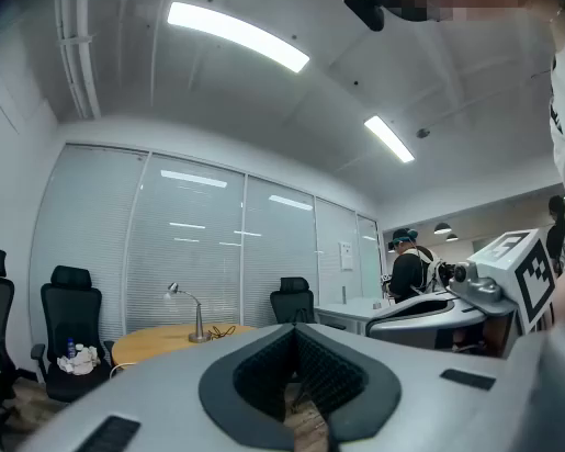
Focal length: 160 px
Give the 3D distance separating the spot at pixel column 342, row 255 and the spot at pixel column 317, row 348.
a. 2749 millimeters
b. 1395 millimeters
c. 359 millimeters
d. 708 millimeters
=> a
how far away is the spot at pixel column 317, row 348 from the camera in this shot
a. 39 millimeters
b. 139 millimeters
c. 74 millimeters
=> c
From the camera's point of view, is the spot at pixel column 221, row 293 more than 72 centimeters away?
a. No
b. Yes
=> b
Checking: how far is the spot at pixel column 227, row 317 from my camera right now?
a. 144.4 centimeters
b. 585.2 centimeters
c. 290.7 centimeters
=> a
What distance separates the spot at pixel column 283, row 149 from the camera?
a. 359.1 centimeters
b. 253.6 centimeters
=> b
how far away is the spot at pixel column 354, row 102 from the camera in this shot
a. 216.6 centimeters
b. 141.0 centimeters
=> a
